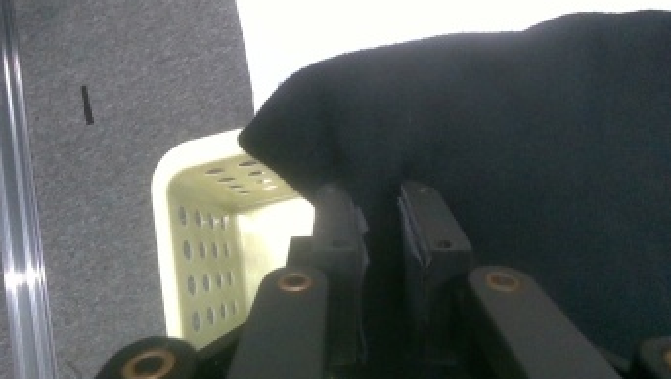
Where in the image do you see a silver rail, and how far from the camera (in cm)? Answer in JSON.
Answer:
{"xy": [18, 249], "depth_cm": 95.6}

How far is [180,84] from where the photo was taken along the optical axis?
99.3 centimetres

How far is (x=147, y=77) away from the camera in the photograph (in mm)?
1000

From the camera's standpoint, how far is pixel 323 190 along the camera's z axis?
0.377ft

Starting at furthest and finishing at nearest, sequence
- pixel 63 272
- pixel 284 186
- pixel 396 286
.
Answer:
pixel 63 272, pixel 284 186, pixel 396 286

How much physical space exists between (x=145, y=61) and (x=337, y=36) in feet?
2.924

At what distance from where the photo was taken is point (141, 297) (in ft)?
3.062

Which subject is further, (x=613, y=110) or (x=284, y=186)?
(x=284, y=186)

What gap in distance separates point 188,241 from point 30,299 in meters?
1.003

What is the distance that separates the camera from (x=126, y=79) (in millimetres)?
1002

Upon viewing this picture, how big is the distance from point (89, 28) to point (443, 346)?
1.206 m

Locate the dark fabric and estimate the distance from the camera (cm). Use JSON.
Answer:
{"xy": [566, 161], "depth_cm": 12.8}

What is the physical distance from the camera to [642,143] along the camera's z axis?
129 millimetres

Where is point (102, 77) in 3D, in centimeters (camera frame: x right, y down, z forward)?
(-55.7, -26.9, 100.5)

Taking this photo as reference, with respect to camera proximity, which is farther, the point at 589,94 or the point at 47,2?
the point at 47,2

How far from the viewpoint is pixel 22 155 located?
98.2 cm

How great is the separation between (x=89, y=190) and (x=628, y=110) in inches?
42.03

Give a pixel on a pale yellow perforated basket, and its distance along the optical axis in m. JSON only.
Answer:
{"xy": [202, 249], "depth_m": 0.199}

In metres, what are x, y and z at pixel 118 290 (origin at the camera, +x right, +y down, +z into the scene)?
(-0.484, 0.225, 0.939)

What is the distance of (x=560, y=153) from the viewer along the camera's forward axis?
0.423 feet
